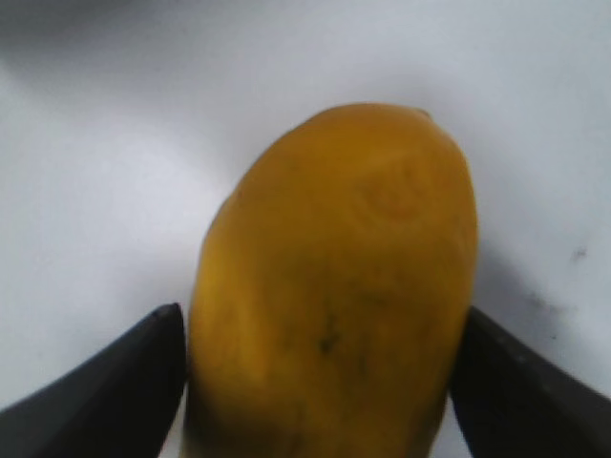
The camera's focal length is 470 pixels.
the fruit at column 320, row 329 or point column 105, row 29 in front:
The fruit at column 320, row 329
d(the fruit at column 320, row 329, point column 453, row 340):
0.03 meters
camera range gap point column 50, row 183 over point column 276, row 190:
0.04 meters
